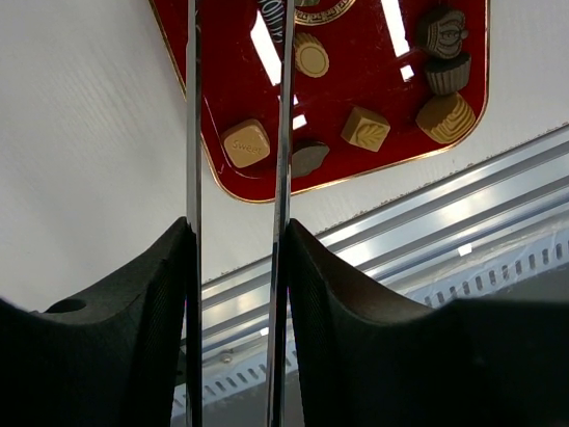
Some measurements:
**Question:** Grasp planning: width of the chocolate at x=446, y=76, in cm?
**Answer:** 2.2

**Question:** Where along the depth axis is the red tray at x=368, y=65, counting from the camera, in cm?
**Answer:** 23.8

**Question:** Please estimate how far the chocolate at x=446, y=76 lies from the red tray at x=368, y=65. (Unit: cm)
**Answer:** 4.4

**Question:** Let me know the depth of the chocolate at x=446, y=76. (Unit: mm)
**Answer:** 228

